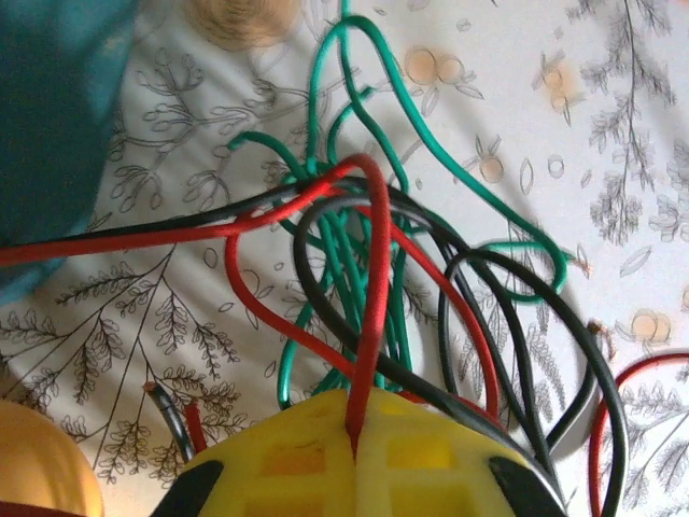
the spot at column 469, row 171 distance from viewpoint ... 14.0 cm
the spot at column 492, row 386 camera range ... 12.8 cm
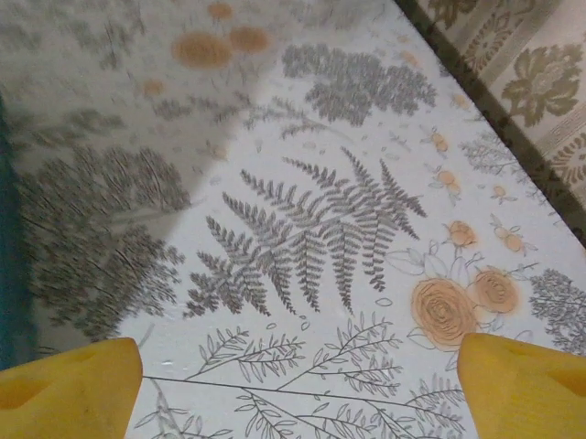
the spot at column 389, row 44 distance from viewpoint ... 32.0 cm
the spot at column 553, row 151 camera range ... 30.9 cm
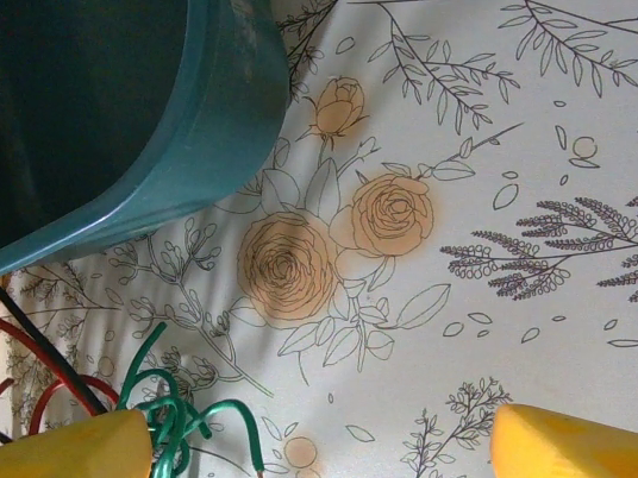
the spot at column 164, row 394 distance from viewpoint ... 18.3 cm
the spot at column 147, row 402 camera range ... 17.7 cm
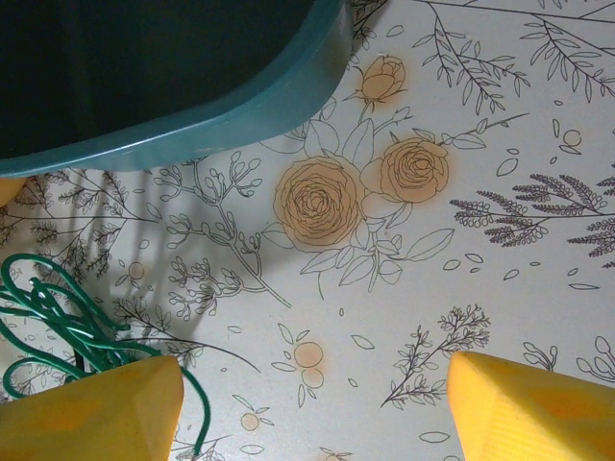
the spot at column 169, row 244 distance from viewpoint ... 17.8 cm
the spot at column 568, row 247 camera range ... 13.4 cm
